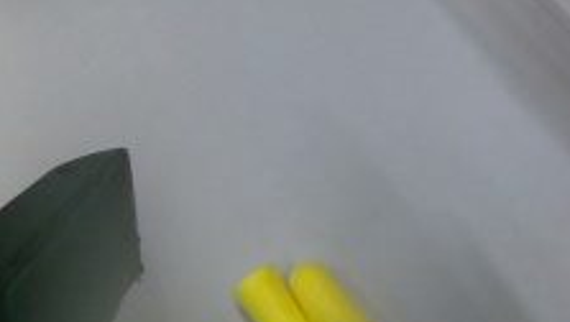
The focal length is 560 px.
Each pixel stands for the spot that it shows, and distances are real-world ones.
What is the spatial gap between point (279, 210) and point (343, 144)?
0.03 meters

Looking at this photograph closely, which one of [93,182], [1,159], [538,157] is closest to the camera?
[93,182]

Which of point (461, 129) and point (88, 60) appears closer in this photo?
point (461, 129)

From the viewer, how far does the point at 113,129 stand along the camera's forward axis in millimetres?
191

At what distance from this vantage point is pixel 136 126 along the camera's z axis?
7.46 inches

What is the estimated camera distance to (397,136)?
170 millimetres

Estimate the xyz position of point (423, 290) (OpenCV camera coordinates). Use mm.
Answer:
(37, 34, 148)

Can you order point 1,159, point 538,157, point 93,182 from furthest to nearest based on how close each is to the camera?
1. point 1,159
2. point 538,157
3. point 93,182

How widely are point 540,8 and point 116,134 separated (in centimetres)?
15.0

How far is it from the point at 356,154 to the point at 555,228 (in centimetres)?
6.1

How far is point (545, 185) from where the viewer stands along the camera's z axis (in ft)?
0.51

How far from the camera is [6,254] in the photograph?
0.216 feet

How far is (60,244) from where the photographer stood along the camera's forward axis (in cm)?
7.3

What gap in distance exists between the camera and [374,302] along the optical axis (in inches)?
5.86

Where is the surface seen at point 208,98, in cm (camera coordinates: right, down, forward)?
(-2.5, -2.1, 19.0)

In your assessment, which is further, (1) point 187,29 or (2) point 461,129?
(1) point 187,29

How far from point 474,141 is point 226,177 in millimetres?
77

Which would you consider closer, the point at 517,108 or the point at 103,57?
the point at 517,108

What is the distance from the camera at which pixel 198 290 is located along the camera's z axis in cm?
16.0

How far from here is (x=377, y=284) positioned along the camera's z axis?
5.94 inches

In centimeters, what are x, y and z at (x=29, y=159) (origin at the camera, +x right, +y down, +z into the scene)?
(-8.4, -0.1, 19.1)

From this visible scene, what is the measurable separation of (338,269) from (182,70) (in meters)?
0.09
